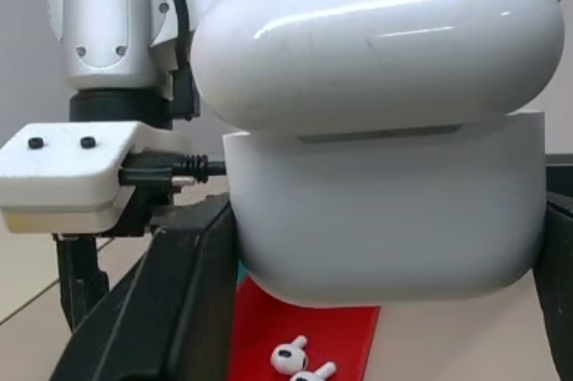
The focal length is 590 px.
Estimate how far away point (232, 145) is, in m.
0.09
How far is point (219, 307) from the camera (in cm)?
8.3
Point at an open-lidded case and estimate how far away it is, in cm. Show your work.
Position in the image: (384, 142)
Opposite edges: (225, 156), (542, 121)
Span in the image = √((542 − 225)² + (156 − 121)²) = 319 px
Physical span ≈ 4.7 cm
Distance from the camera = focal length × physical span ÷ span in the image = 590 × 4.7 ÷ 319 = 8.7 cm
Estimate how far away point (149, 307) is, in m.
0.07
